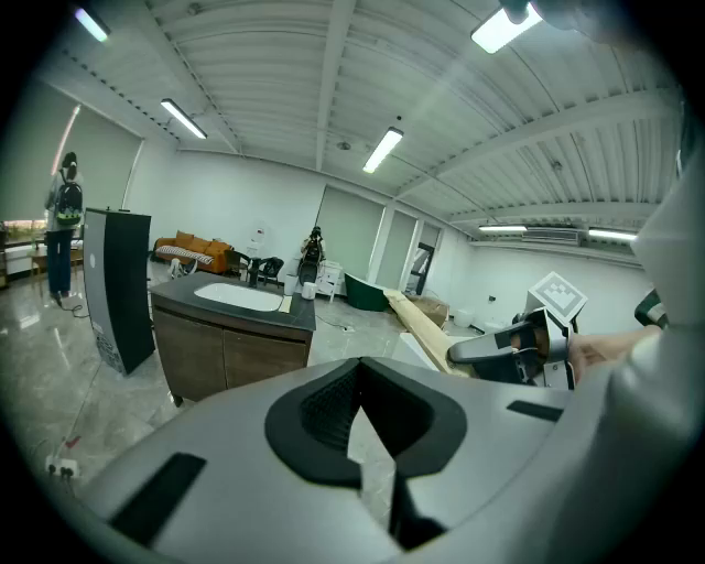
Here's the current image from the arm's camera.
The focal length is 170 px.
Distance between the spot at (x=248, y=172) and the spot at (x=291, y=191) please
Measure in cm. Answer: Best guess: 110.7cm.
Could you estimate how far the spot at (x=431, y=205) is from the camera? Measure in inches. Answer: Around 153.3in.
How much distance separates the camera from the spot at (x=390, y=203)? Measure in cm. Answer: The camera is 393.3cm from the spot at (x=390, y=203).
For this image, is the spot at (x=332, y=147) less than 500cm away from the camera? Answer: yes
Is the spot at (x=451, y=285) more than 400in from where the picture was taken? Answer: no
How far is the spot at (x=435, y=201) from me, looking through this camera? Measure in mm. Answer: The spot at (x=435, y=201) sits about 3555mm away.
